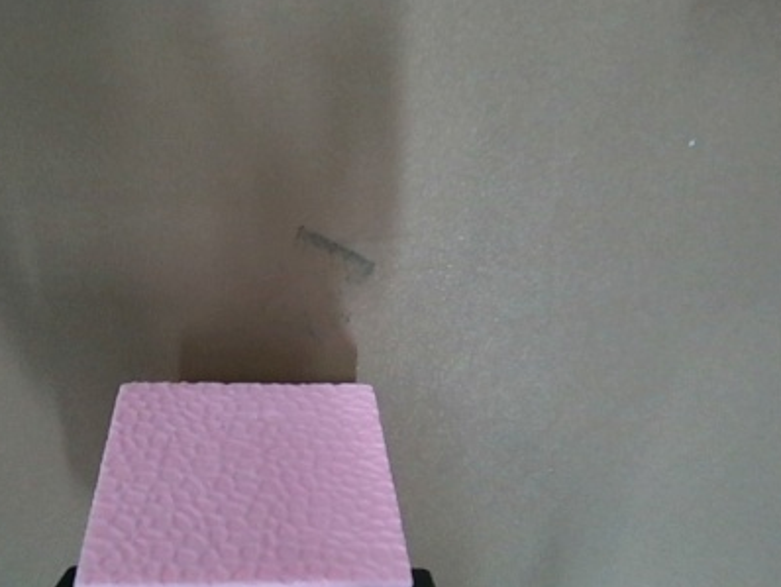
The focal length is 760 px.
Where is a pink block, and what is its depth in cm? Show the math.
Pixel: (242, 584)
Endpoints: (77, 580), (409, 580)
Size in the image = 409 - 77 = 332 px
True size ~ 5.9 cm
Distance from the camera = focal length * true size / size in the image = 760 * 5.9 / 332 = 13.5 cm
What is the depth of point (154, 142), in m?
0.16
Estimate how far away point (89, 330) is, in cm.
18.2
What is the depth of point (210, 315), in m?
0.18
